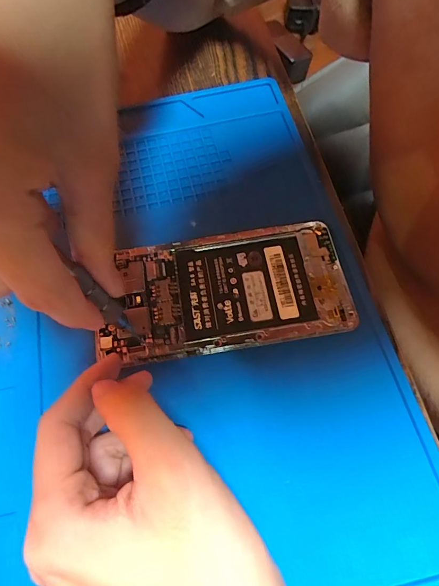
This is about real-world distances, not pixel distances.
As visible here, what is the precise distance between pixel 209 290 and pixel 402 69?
0.18m

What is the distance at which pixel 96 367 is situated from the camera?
16.1 cm

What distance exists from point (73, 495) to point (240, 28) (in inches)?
13.64

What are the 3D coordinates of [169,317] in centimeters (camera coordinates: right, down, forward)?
(-2.7, 1.3, 19.3)

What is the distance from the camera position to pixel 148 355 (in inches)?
7.35

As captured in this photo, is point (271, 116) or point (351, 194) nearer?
point (271, 116)

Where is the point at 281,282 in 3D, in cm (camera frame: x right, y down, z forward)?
(3.5, -0.6, 20.6)

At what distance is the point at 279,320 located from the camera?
197mm

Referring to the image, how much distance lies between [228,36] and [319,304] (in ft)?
0.80

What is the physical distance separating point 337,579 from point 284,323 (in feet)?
0.38

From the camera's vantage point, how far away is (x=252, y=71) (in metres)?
0.29

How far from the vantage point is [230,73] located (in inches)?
11.23

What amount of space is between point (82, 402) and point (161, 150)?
181 mm

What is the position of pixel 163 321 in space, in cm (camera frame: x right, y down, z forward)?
(-3.1, 1.6, 19.3)

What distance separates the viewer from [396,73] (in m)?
0.23

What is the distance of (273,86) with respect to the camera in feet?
0.90

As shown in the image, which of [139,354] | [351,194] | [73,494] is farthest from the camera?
[351,194]

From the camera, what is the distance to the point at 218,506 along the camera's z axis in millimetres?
117

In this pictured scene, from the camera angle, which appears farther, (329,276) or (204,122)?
(204,122)

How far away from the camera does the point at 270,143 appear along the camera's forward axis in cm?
25.4

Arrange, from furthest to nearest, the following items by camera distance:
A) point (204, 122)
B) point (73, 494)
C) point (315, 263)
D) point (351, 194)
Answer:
point (351, 194) > point (204, 122) > point (315, 263) > point (73, 494)

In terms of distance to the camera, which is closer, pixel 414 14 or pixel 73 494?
pixel 73 494

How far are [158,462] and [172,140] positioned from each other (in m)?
0.22
